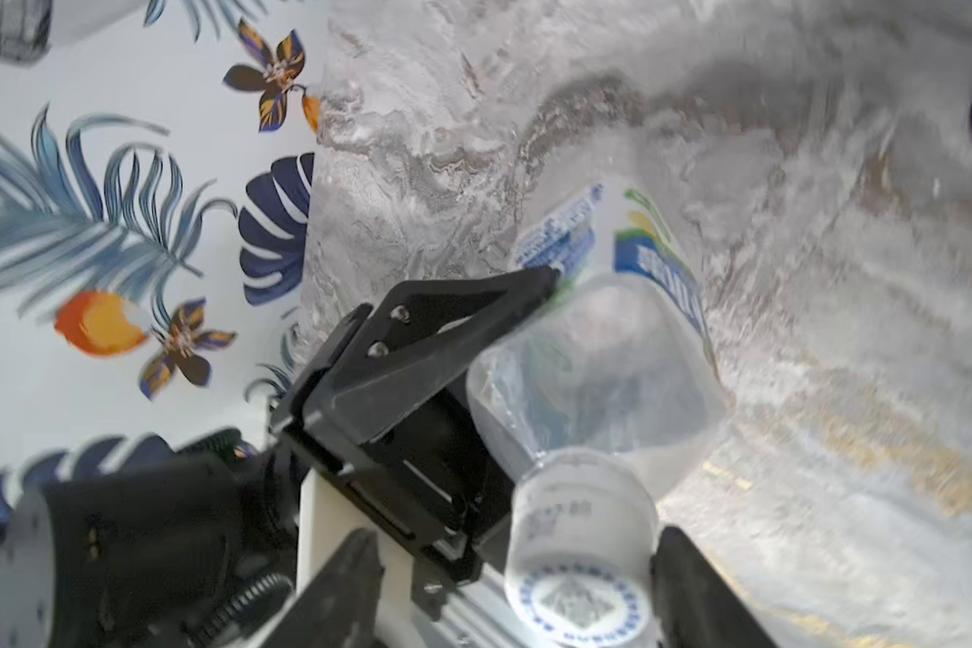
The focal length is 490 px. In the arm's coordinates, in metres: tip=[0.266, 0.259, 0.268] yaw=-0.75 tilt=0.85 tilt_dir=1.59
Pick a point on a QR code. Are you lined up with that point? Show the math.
QR code: at (570, 600)
Where the gripper would land if lowered vertically: (527, 554)
Offset right in the picture ≈ 0.007 m
Offset up in the picture ≈ -0.007 m
Picture right, in the arm's axes = (cos(yaw), sin(yaw)) = (cos(-0.75), sin(-0.75)) = (0.732, -0.682)
Picture up, in the arm's axes = (-sin(yaw), cos(yaw)) = (0.682, 0.732)
Move = offset right × picture right + offset up × picture up = 0.007 × (0.732, -0.682) + (-0.007) × (0.682, 0.732) = (0.000, -0.010) m
Goal = tip + move = (0.266, 0.259) + (0.000, -0.010) = (0.266, 0.249) m
Distance to move = √(0.000² + (-0.010)²) = 0.010 m
Lined up (within 0.02 m)? 0.010 < 0.02, so yes
